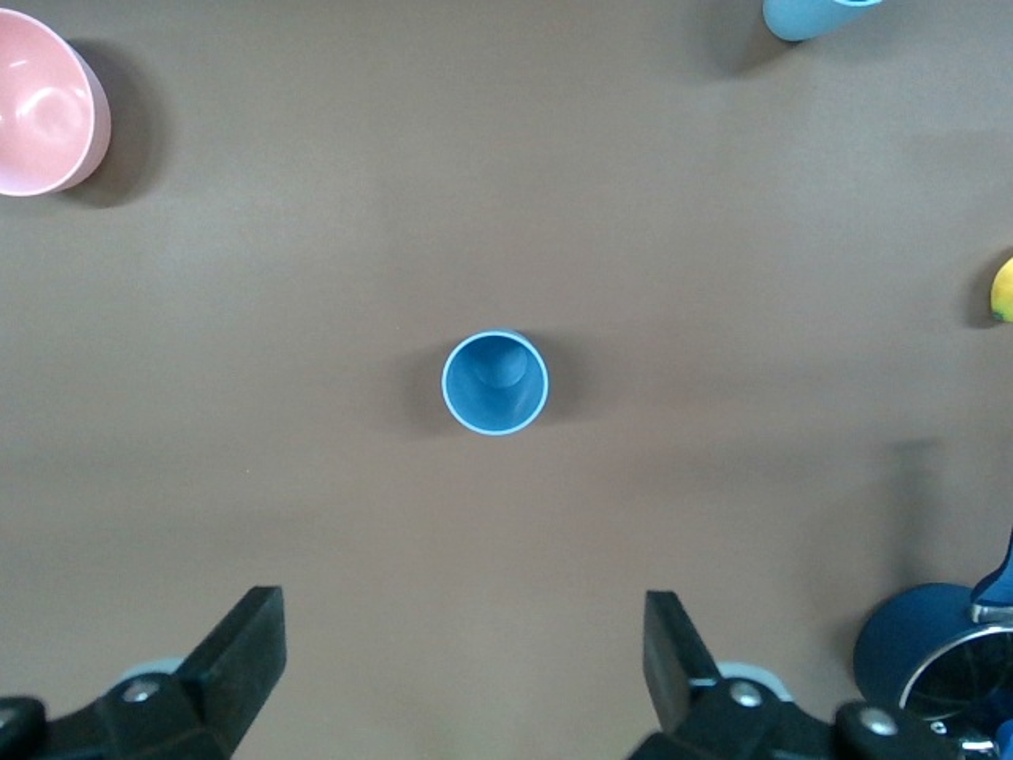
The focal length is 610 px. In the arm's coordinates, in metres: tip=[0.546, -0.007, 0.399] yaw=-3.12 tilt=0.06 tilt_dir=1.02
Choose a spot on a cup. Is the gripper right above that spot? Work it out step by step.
Cup: at (494, 372)
Going straight down, the gripper lands at: (508, 376)
Offset right in the picture ≈ -0.013 m
Offset up in the picture ≈ 0.003 m
Picture right, in the arm's axes = (cos(yaw), sin(yaw)) = (cos(-3.12), sin(-3.12)) = (-1.000, -0.022)
Picture up, in the arm's axes = (-sin(yaw), cos(yaw)) = (0.022, -1.000)
Move = offset right × picture right + offset up × picture up = -0.013 × (-1.000, -0.022) + 0.003 × (0.022, -1.000) = (0.013, -0.003) m
Goal = tip + move = (0.546, -0.007) + (0.013, -0.003) = (0.559, -0.010) m
Distance to move = √(0.013² + (-0.003)²) = 0.013 m
Lined up (within 0.02 m)? 0.013 < 0.02, so yes
